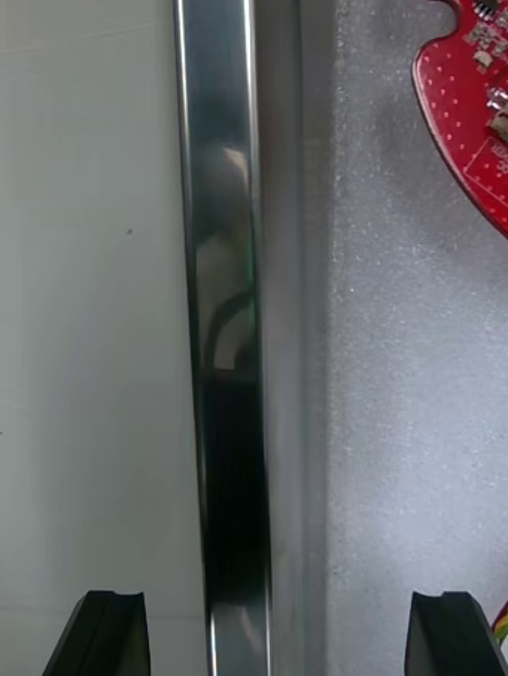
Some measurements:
The depth of point x=331, y=444 is 121 mm.
The depth of point x=417, y=341 is 114 mm.
The depth of point x=437, y=341 is 113 mm.
